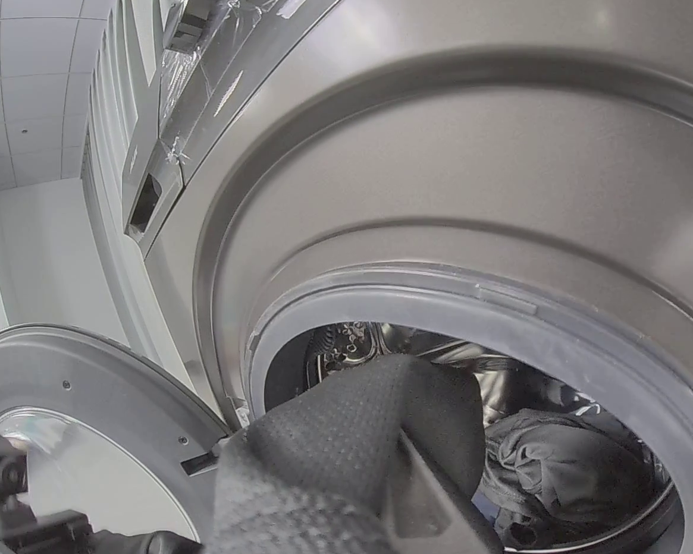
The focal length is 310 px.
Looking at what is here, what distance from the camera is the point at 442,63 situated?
79 mm

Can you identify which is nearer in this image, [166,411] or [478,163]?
[478,163]

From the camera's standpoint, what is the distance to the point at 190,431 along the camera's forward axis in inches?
10.14

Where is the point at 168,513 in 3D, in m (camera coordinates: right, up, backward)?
(-0.182, -0.244, -0.248)

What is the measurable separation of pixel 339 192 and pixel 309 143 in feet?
0.083

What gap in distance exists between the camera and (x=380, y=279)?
0.123m

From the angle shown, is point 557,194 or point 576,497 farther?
point 576,497

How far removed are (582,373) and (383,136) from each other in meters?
0.105

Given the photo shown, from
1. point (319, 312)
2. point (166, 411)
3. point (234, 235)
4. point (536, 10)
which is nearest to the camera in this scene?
point (536, 10)

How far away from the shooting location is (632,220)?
0.064 m

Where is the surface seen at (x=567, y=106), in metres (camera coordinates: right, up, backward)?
(0.058, 0.044, -0.064)

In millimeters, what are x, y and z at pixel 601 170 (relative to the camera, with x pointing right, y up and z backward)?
(68, 28, -65)

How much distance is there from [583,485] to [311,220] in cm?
32.6

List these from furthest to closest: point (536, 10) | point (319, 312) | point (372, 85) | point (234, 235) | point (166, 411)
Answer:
point (166, 411), point (234, 235), point (319, 312), point (372, 85), point (536, 10)

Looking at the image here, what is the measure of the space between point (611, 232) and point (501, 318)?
0.043 m

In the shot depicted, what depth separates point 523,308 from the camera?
9.0 centimetres

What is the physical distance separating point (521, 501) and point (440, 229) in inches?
12.01

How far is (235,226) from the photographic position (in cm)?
18.6

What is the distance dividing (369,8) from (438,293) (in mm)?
103

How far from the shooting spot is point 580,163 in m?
0.068

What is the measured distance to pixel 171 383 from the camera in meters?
0.274

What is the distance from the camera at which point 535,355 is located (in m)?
0.090

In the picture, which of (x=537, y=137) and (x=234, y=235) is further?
(x=234, y=235)
